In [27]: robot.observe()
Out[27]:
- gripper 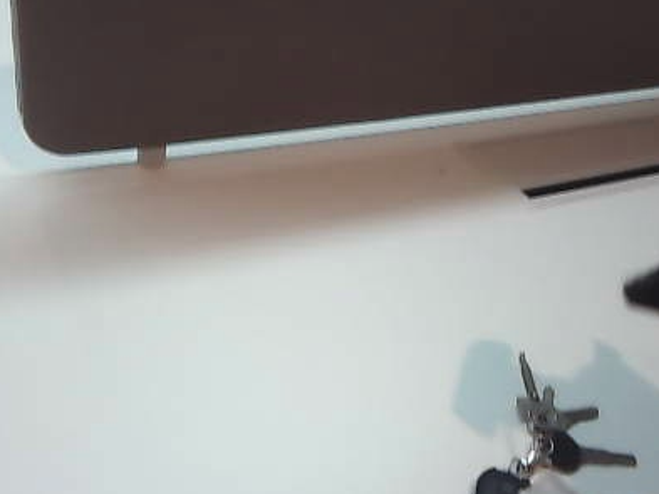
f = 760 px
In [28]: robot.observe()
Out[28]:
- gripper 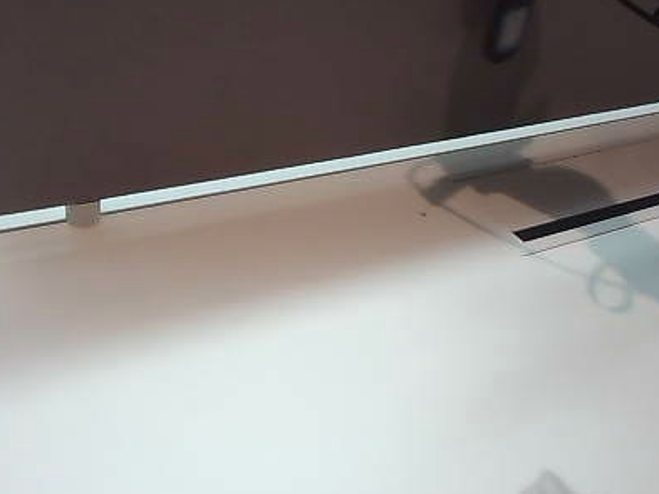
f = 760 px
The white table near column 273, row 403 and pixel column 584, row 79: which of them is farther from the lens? pixel column 584, row 79
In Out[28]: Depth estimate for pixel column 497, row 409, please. around 47.1 centimetres
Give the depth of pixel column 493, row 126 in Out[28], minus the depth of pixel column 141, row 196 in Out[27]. 10.6 centimetres
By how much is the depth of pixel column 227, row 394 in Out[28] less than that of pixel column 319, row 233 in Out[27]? 16.9 centimetres
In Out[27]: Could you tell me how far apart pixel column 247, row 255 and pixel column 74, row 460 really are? around 21.0 centimetres
